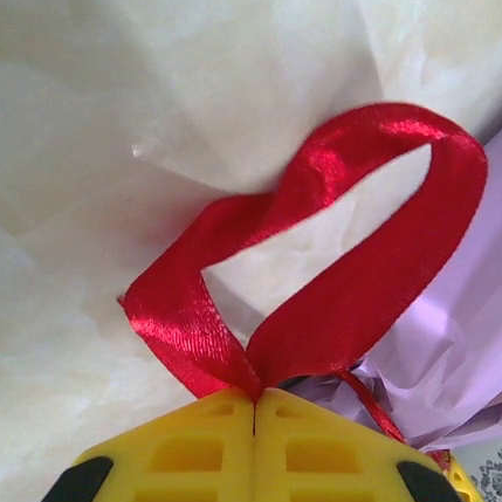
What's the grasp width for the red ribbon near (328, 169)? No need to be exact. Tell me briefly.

Probably around 4 cm.

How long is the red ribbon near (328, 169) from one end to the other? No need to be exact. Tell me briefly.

About 9 cm.

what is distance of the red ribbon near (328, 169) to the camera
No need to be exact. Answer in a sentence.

I'd estimate 11 cm.

